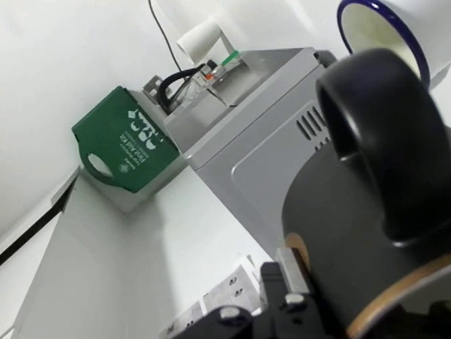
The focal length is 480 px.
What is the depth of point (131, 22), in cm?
137.6
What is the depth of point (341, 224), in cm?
13.9
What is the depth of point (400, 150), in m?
0.109
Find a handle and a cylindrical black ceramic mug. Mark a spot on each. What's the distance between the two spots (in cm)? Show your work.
Handle: pixel (379, 108), depth ~ 11.2 cm
Cylindrical black ceramic mug: pixel (420, 225), depth ~ 11.6 cm
Difference across the image ~ 3.0 cm
Depth difference = 11.6 - 11.2 = 0.4 cm
Total distance = sqrt(difference across the image**2 + depth difference**2) = sqrt(3.0**2 + 0.4**2) = 3.0 cm
